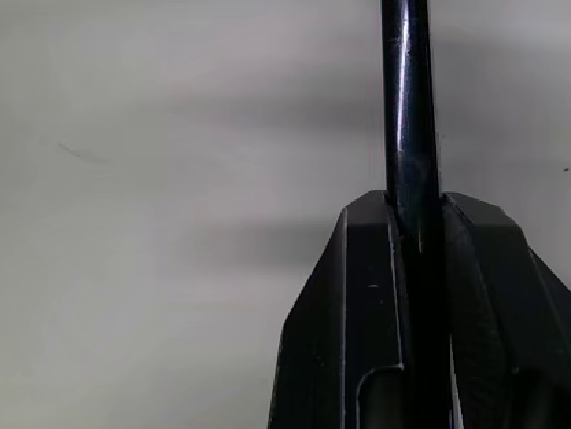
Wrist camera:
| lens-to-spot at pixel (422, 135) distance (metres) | 0.093 |
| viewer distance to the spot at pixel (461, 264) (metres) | 0.077 |
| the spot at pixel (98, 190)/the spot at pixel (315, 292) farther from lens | spot at pixel (98, 190) |
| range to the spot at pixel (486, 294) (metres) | 0.065 |
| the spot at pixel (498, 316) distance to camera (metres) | 0.062 |
